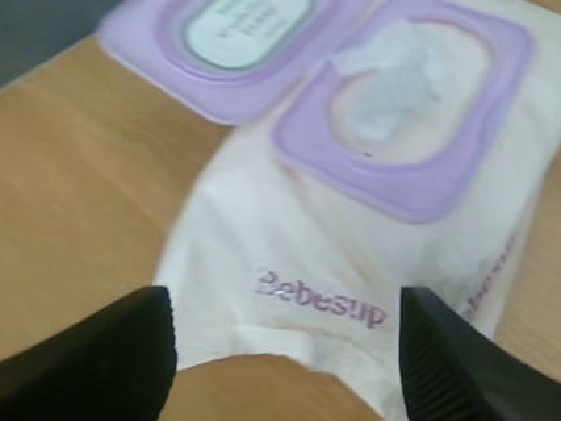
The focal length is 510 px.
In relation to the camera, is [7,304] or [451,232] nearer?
[451,232]

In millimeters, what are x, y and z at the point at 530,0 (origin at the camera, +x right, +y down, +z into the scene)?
(164, -138, 311)

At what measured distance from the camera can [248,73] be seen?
0.617 ft

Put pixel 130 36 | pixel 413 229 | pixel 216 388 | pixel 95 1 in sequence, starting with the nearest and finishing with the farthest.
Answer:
pixel 413 229 → pixel 130 36 → pixel 216 388 → pixel 95 1

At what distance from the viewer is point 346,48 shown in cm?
18.8

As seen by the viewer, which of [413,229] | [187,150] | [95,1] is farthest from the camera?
[95,1]

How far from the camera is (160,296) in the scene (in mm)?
114

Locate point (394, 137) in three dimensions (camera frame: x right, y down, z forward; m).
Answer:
(0.038, -0.024, 0.166)

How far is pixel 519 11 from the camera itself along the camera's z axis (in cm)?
20.0

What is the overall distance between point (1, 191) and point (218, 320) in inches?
5.79

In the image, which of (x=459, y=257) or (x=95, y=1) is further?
(x=95, y=1)

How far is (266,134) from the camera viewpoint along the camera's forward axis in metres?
0.180

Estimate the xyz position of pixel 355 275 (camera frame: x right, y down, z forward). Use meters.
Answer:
(0.024, 0.021, 0.163)

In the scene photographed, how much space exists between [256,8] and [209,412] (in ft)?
0.534

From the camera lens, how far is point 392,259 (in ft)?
0.514

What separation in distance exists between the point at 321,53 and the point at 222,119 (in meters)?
0.049

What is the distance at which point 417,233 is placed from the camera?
0.157 m

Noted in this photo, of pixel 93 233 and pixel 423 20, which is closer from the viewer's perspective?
pixel 423 20

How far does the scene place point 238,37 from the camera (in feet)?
0.645

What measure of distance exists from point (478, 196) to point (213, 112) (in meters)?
0.094

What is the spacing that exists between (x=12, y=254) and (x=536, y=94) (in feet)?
0.779

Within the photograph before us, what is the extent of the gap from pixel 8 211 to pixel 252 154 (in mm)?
145

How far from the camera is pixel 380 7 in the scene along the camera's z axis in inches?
8.10
